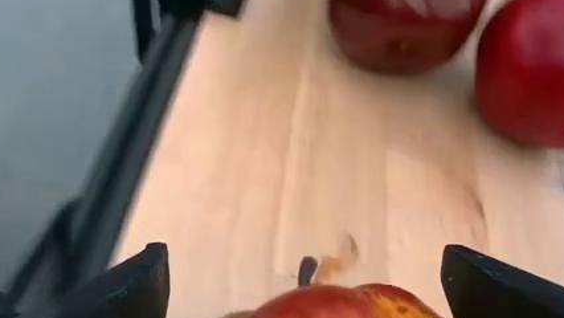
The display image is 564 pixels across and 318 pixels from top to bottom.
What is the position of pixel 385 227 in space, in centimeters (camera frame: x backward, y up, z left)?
(-18.6, -2.9, -4.5)

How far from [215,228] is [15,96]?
121.8 cm

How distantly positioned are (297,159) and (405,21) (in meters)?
0.081

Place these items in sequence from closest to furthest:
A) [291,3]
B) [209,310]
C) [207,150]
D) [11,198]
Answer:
1. [209,310]
2. [207,150]
3. [291,3]
4. [11,198]

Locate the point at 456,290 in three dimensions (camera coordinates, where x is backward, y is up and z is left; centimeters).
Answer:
(-10.0, -3.1, -4.1)

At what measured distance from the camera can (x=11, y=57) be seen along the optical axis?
1234 mm

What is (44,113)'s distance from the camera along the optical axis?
1136 millimetres

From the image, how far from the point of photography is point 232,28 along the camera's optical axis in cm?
24.8

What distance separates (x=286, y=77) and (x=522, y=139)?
122 mm

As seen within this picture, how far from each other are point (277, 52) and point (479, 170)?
12.2 cm

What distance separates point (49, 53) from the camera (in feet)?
4.158

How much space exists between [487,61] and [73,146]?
108.2cm

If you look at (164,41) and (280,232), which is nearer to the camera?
(280,232)

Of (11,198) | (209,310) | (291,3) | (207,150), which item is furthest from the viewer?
(11,198)

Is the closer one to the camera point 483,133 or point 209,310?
point 209,310

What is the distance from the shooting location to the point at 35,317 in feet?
0.214

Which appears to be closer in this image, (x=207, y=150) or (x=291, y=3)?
(x=207, y=150)

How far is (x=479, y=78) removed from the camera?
0.713 feet

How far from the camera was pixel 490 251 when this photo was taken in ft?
0.617

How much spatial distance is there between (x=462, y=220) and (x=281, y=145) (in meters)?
0.089

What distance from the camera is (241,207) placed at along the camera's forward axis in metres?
0.179

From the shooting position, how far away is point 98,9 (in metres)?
1.424

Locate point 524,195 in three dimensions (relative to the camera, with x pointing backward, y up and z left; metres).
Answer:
(-0.212, -0.018, -0.119)
